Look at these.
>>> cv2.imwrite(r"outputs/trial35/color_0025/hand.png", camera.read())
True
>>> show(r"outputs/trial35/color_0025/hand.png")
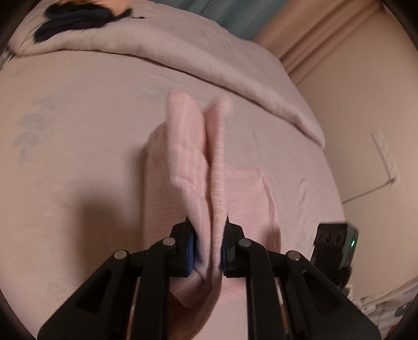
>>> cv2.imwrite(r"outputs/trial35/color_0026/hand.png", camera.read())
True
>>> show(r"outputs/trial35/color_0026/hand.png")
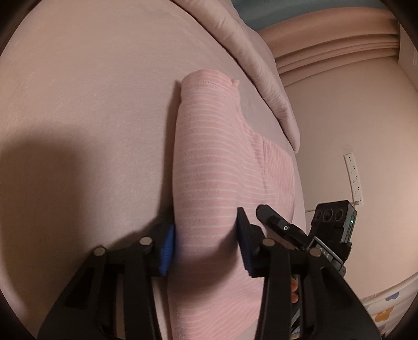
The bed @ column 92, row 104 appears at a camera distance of 0.058 metres.
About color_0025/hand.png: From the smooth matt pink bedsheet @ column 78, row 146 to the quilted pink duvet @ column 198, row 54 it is 0.335 metres.
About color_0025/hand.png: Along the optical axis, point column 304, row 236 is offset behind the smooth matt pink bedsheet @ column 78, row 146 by 0.142 metres.
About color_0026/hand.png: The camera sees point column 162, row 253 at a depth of 0.067 metres.
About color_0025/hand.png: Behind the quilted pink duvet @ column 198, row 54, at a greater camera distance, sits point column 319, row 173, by 0.184 metres.
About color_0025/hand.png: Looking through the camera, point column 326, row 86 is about 0.869 metres away.
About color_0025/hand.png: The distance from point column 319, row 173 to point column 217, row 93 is 0.464 metres.
